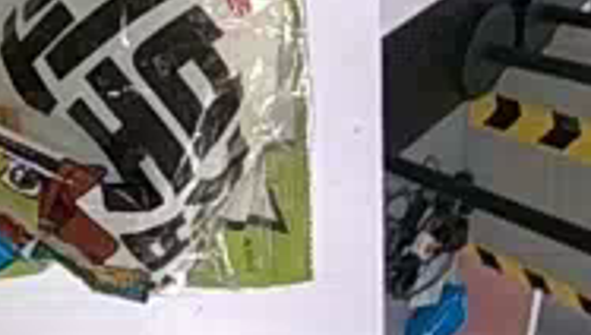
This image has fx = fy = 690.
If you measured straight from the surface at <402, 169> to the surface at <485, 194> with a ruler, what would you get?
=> 0.20 m
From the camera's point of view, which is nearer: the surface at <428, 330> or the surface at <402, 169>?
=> the surface at <402, 169>
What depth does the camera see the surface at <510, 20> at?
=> 2.44 m
